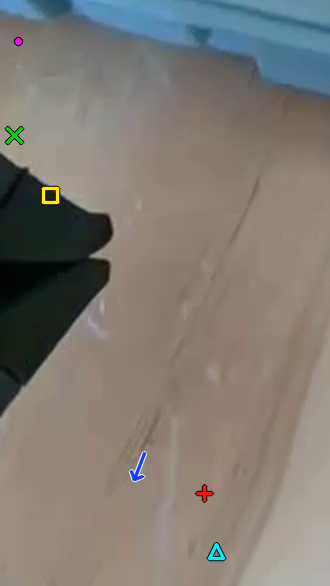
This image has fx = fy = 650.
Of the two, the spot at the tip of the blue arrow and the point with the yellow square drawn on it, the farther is the spot at the tip of the blue arrow.
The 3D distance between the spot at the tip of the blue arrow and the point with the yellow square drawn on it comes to 2.3 inches.
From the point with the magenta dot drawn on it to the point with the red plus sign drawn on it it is 3.8 inches.
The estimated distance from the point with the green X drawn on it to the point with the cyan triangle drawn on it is 3.4 inches.
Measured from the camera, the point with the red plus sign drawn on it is 4.5 inches away.
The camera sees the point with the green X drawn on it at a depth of 5.2 inches.
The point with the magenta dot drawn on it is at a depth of 5.3 inches.
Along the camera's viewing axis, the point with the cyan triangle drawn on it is 4.5 inches out.
